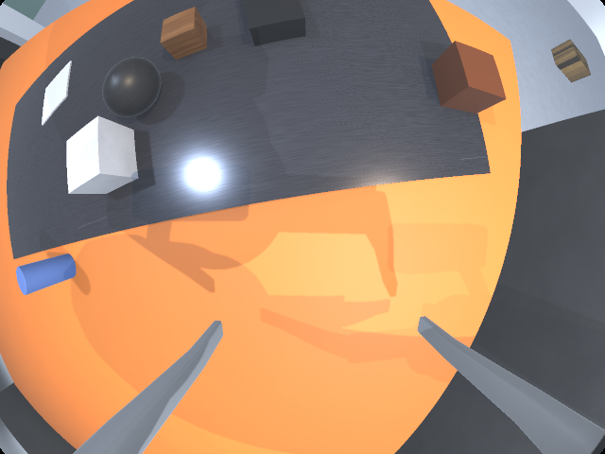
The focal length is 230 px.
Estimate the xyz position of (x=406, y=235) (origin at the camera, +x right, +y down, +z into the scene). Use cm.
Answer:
(6.8, 0.5, 14.3)

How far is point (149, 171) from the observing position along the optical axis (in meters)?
0.138

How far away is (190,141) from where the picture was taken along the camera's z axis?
13.6 centimetres

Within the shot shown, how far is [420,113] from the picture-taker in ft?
0.434

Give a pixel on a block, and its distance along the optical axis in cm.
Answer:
[100,158], 10.0 cm

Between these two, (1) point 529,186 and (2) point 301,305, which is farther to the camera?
(1) point 529,186

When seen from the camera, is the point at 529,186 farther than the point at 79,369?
Yes

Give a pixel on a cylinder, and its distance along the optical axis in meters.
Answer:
[49, 272], 0.115 meters

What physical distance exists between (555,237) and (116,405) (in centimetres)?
65.6

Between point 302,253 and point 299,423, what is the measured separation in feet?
0.538

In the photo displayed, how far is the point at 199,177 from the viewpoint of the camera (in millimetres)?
138

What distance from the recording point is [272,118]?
134 millimetres

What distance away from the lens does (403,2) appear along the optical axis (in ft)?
0.396

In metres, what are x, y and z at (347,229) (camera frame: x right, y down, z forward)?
(0.028, 0.001, 0.143)

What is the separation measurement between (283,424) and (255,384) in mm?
59

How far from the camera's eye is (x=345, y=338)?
5.93 inches

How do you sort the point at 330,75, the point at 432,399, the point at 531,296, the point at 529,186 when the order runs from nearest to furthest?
the point at 330,75, the point at 432,399, the point at 531,296, the point at 529,186

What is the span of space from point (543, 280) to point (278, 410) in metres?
0.394

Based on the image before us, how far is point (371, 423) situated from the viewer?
161mm
